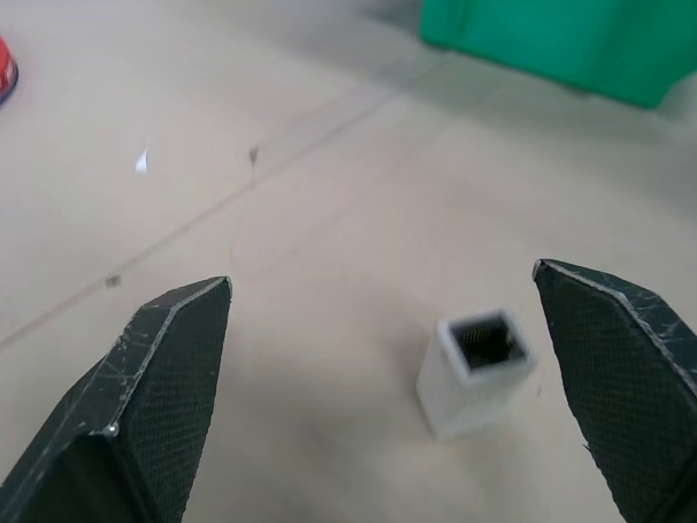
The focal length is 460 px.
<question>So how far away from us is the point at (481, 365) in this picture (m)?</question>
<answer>0.110 m</answer>
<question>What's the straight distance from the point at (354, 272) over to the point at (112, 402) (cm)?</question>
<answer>11.2 cm</answer>
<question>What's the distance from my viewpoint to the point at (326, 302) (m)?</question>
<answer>0.154 m</answer>
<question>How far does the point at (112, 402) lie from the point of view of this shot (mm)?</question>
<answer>58 mm</answer>
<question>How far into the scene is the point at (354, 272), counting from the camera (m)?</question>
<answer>0.164 m</answer>
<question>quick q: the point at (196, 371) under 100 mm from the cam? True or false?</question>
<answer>True</answer>
